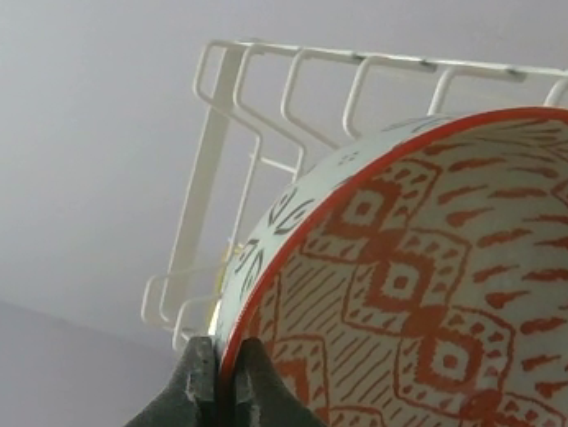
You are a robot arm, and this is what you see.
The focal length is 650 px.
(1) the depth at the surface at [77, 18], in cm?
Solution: Close to 43 centimetres.
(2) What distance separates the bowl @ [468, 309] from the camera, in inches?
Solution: About 7 inches from the camera.
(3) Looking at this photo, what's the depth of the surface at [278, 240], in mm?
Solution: Around 124 millimetres.
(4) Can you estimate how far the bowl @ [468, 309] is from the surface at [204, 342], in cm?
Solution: The distance is about 8 centimetres.
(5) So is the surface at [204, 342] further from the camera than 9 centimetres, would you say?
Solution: yes
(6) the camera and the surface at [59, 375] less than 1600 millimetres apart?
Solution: yes
